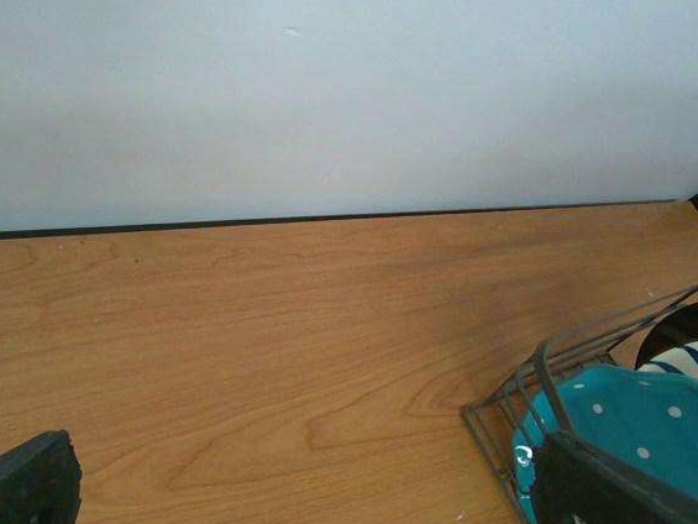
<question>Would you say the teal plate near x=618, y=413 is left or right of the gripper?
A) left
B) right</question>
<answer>B</answer>
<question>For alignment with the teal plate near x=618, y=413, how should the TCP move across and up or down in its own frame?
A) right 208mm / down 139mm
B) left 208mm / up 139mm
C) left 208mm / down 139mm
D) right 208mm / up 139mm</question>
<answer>A</answer>
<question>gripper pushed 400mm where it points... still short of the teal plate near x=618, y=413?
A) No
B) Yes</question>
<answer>A</answer>
